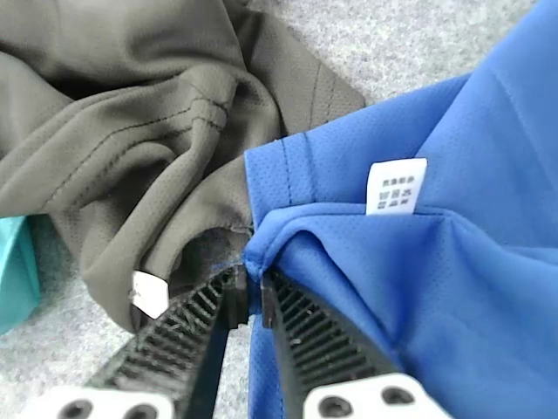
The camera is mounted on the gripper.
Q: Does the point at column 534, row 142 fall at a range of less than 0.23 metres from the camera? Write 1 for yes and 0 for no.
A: 1
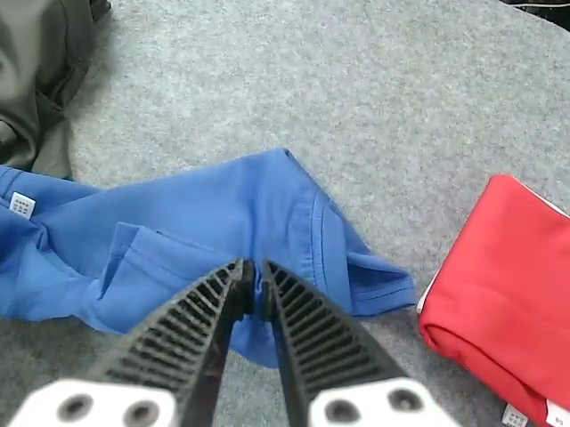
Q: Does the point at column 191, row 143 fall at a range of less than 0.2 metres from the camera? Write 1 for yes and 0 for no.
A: 0
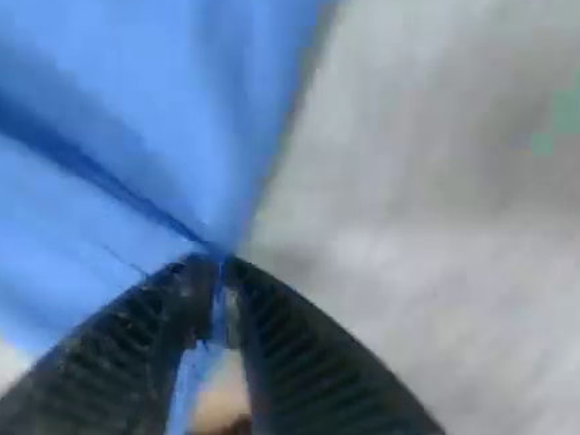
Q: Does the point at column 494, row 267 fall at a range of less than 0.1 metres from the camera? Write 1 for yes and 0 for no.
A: 0
